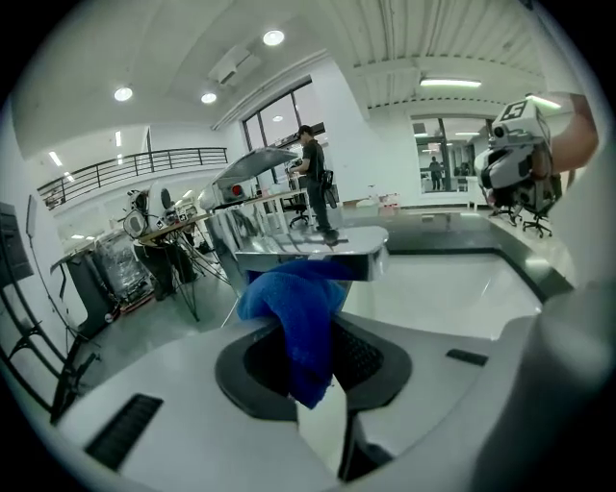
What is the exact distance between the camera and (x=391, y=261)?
0.28 metres

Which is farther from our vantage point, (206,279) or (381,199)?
(381,199)

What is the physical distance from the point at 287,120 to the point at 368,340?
6055 millimetres

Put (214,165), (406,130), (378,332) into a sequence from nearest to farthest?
(378,332), (406,130), (214,165)

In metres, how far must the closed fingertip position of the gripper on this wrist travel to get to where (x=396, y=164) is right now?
4.51

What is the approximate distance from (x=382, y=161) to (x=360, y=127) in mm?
1155

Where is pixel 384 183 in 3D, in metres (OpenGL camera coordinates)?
(2.140, 1.617, -3.625)

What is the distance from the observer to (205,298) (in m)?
1.22

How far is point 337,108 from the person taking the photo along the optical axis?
3239mm

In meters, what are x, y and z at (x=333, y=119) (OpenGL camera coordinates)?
(0.738, 3.518, -3.441)

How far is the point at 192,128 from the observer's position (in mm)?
3802

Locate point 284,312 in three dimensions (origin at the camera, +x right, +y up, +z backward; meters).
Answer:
(-0.014, -0.044, -0.082)

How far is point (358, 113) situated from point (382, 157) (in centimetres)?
140.6

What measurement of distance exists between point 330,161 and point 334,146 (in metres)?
0.51

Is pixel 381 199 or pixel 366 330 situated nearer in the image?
pixel 366 330

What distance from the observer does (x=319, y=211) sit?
80.10 inches

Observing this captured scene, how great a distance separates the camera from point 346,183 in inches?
161.22

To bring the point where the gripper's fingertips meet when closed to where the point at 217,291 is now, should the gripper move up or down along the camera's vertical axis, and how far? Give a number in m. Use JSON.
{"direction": "down", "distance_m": 0.474}

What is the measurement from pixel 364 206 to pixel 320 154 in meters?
2.66

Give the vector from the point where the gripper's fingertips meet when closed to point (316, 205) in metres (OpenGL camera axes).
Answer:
(0.106, 0.551, -1.876)

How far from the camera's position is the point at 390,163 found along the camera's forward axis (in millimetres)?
3366

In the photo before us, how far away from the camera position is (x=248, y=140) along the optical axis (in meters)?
5.07

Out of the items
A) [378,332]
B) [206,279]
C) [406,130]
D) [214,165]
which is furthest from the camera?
[214,165]

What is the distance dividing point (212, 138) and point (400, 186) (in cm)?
707.7

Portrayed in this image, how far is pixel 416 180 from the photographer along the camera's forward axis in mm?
3228

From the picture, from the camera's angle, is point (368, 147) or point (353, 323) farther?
point (368, 147)

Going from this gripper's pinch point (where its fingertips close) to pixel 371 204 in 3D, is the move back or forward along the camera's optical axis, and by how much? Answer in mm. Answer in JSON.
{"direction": "forward", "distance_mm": 3850}
